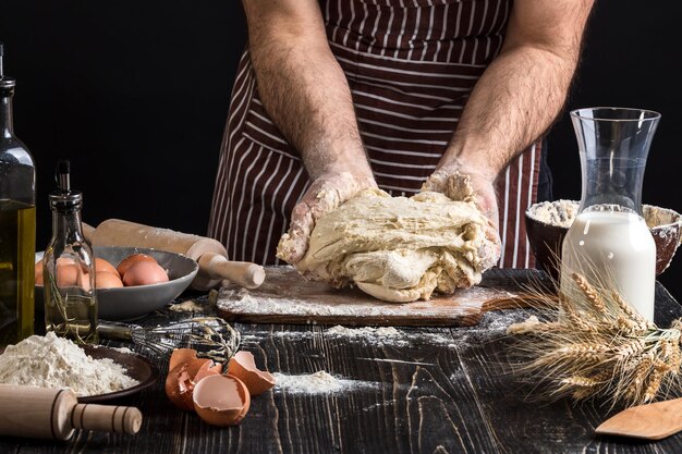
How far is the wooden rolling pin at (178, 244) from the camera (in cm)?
200.5
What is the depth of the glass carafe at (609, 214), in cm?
174.1
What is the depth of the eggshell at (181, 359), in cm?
159.1
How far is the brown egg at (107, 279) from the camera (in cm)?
181.7
